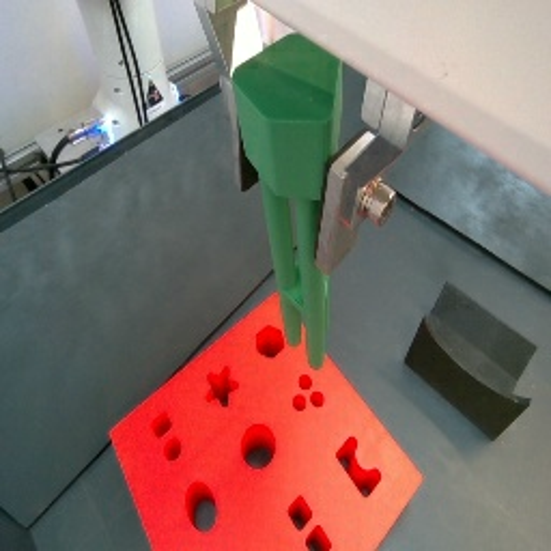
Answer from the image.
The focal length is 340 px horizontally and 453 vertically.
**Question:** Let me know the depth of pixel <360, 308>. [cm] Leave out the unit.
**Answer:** 49.5

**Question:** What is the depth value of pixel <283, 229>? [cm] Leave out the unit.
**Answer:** 16.2

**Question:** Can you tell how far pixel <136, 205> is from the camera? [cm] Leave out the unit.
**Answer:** 41.6

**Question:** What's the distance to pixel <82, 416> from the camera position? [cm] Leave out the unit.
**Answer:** 37.9

